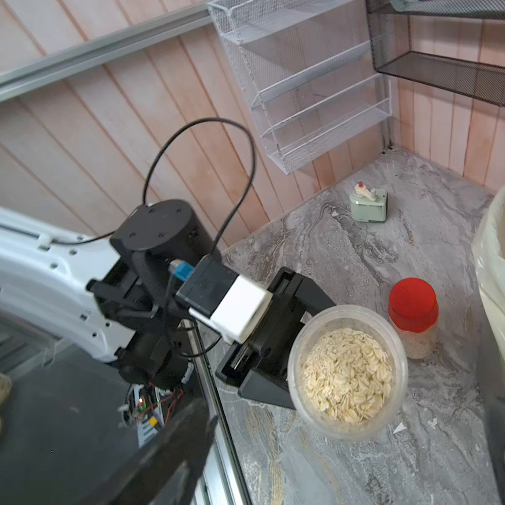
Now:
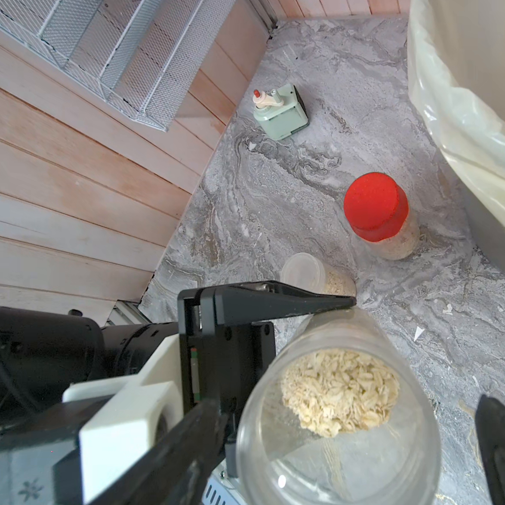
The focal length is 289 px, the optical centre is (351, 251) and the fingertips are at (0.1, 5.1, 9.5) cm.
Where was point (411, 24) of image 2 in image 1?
[488, 211]
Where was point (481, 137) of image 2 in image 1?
[504, 288]
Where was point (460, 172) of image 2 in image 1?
[486, 307]
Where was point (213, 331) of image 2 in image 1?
[289, 297]
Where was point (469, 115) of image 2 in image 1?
[502, 274]
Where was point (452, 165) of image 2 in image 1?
[483, 301]
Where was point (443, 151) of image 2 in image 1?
[480, 289]
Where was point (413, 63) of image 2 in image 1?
[481, 231]
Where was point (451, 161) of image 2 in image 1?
[483, 297]
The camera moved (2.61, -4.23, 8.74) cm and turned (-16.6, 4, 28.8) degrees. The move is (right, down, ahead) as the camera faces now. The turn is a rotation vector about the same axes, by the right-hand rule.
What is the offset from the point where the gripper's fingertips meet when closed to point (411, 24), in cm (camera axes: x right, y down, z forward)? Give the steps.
Same point in image 1: (488, 211)
Lens distortion: small, but non-square pixels can throw off triangulation
Depth ≈ 15.6 cm
Right of the camera ≈ 3.3 cm
Down from the camera ≈ -11.5 cm
From the fingertips = (right, down, depth) − fingertips = (3.3, -11.5, 15.6) − (0.1, 5.1, 9.5) = (3.2, -16.6, 6.1) cm
Would the fingertips close on that exact spot? no
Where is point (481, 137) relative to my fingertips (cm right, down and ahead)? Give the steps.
Same point in image 1: (504, 288)
Lens distortion: small, but non-square pixels can throw off triangulation
Depth ≈ 12.7 cm
Right of the camera ≈ 5.7 cm
Down from the camera ≈ -4.7 cm
From the fingertips = (right, down, depth) − fingertips = (5.7, -4.7, 12.7) − (0.1, 5.1, 9.5) = (5.6, -9.8, 3.2) cm
Would the fingertips close on that exact spot? no
